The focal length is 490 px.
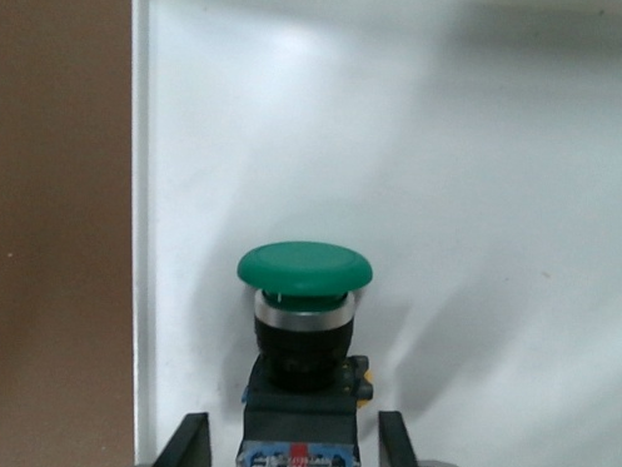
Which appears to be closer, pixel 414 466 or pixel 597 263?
pixel 414 466

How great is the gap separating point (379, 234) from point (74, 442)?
8.43 inches

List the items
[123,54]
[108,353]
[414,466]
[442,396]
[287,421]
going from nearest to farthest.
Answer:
[414,466], [287,421], [442,396], [123,54], [108,353]

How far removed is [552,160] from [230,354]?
5.23 inches

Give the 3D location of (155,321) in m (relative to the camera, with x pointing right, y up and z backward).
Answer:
(-0.057, -0.033, -0.180)

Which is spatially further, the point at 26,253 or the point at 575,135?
the point at 26,253

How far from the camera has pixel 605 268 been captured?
0.545 feet

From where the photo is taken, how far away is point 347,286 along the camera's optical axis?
0.15m

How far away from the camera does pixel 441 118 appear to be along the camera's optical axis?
16.1cm

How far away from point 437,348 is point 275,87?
108 millimetres

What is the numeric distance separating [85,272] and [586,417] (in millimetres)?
237

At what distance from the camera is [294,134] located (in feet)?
0.54

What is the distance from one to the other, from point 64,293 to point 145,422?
9.9 cm

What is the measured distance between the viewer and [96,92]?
238 mm

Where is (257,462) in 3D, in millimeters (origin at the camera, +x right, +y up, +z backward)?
(-16, -70, -145)

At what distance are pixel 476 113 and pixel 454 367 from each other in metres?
0.09

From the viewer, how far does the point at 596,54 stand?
0.508ft

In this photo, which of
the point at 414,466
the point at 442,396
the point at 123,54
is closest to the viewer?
the point at 414,466

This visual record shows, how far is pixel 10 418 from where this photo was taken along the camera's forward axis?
0.863 feet

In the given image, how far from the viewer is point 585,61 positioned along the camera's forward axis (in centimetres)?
15.5

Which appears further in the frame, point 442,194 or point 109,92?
point 109,92

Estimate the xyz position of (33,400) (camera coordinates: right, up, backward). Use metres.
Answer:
(-0.151, -0.090, -0.261)

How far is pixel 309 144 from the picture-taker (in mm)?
166
